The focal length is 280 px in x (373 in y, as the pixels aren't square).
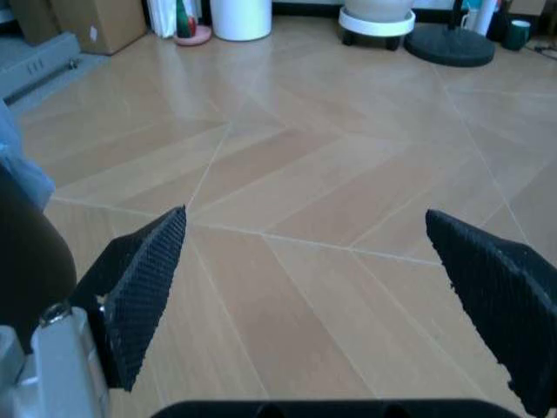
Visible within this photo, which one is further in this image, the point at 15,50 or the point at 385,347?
the point at 15,50

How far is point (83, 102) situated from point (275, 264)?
39.23 inches

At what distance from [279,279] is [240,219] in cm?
16.6

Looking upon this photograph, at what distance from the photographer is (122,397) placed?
0.43m

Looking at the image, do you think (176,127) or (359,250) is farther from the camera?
(176,127)

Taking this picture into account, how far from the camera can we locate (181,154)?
858 mm

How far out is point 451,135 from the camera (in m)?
0.92

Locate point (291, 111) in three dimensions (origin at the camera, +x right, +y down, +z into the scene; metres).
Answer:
(0.056, -0.271, 1.030)

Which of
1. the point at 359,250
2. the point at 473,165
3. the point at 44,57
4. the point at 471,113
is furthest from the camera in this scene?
the point at 44,57

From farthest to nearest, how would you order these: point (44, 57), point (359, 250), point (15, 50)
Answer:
1. point (15, 50)
2. point (44, 57)
3. point (359, 250)

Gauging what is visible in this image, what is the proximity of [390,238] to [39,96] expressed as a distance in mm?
1354

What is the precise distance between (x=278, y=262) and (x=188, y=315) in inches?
7.68

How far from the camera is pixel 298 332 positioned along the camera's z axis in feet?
1.64

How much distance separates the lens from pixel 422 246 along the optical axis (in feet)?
2.04

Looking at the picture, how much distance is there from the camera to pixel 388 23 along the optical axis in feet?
4.49

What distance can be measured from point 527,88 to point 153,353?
150.2 cm

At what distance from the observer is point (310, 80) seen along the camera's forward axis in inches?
47.60

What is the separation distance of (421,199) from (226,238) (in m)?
0.49

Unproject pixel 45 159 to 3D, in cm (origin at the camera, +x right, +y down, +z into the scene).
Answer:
(-69.6, -11.7, 84.8)

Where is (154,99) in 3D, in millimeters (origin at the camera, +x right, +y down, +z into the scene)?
(-475, -328, 1105)

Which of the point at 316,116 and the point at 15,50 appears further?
the point at 15,50

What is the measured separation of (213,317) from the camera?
51.9 cm

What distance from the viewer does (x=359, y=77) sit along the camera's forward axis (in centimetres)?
123.1
